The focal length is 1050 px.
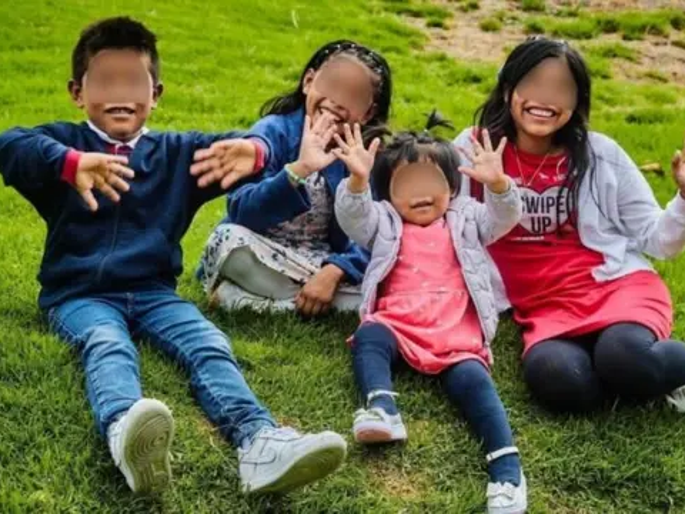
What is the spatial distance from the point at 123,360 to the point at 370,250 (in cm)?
124

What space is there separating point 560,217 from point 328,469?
5.89 ft

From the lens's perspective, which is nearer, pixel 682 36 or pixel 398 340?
pixel 398 340

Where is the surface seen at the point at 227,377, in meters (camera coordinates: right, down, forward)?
(-0.38, 0.40, 3.50)

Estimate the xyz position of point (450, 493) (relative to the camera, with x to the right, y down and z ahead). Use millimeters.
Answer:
(343, 752, 3345)

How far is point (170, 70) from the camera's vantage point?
9.20 meters

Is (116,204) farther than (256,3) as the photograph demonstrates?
No

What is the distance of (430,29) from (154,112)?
4936 mm

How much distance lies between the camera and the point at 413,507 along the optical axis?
3245mm

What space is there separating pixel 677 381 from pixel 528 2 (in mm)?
9749

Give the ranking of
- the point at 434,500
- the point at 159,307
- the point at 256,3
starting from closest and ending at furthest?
the point at 434,500 → the point at 159,307 → the point at 256,3

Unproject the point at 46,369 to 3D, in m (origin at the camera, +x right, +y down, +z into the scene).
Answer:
(-1.01, 0.38, 3.63)

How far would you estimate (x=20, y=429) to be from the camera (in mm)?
3322

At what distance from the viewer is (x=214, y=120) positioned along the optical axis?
7860 mm

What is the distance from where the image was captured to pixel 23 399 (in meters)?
3.45

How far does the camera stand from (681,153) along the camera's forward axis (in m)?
3.94

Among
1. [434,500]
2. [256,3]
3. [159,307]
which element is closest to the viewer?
[434,500]

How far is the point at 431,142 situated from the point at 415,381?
3.27 feet

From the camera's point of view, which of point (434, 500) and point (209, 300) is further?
point (209, 300)

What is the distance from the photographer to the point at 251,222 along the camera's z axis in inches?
161

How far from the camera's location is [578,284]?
166 inches

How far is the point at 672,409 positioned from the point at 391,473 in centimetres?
117

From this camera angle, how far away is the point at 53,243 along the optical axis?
12.6 feet
